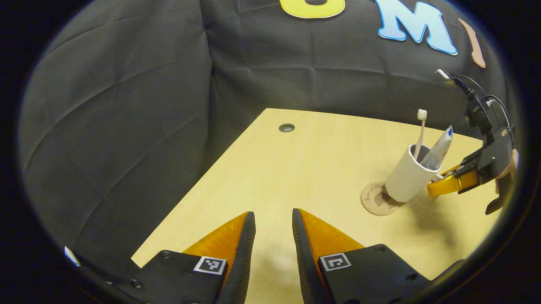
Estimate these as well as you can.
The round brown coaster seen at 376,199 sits 33.6 cm from the camera.
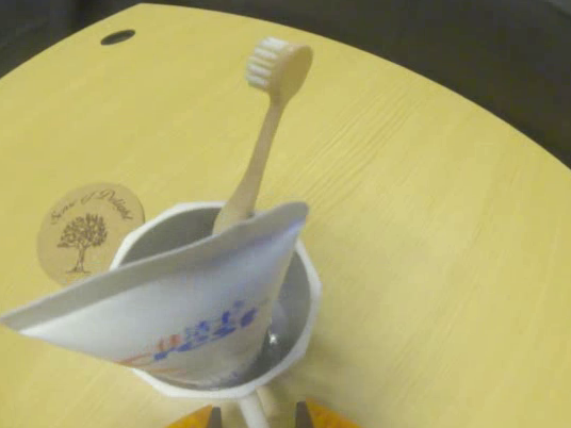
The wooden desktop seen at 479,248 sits 25.4 cm from the camera.
